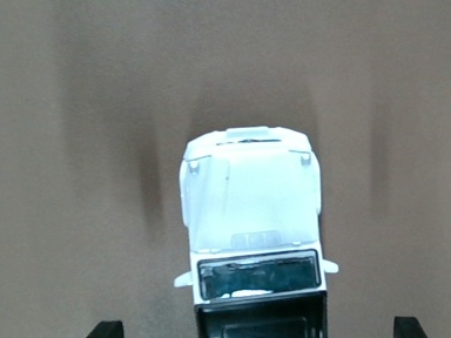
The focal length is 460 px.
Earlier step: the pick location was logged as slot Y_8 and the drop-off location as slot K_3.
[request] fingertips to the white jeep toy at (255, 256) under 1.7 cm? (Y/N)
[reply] N
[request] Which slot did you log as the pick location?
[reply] Slot Y_8
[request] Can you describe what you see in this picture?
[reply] A white toy vehicle with a dark windshield sits on a plain brownish surface, with two dark gripper tips showing at the bottom edge.
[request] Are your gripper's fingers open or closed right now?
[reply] They are open, with a wide gap between them.
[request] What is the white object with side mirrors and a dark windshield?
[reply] It is a toy car that looks like a jeep or pickup.
